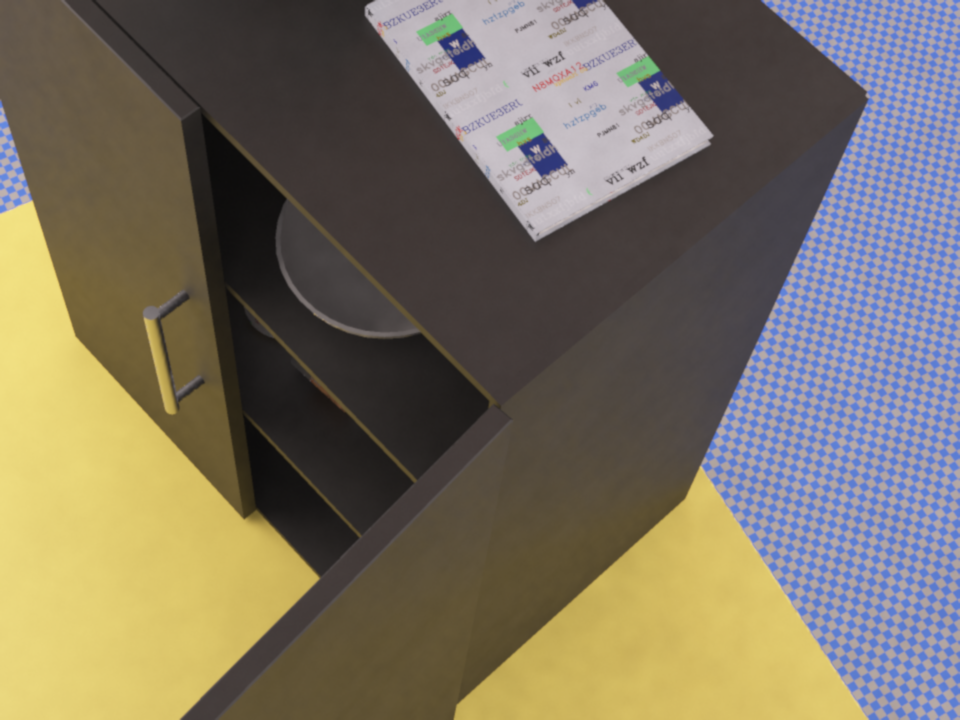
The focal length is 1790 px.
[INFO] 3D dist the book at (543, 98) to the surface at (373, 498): 0.5m
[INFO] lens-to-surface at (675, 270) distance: 1.0m
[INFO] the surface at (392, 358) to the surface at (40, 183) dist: 0.4m
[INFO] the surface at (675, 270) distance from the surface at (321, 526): 0.7m
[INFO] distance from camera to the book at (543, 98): 1.0m
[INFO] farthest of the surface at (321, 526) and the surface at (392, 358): The surface at (321, 526)
